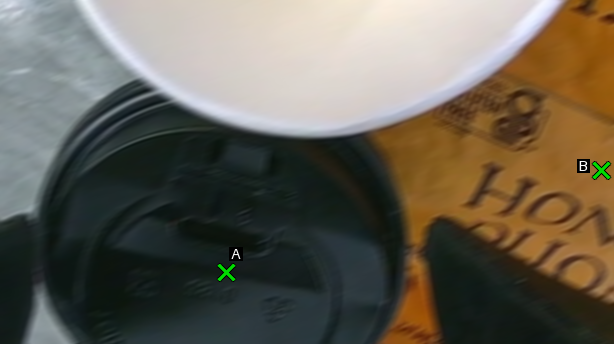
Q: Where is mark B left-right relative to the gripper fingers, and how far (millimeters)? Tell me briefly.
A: From here, 120mm right.
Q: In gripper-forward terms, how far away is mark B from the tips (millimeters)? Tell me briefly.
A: 55mm from the fingertips.
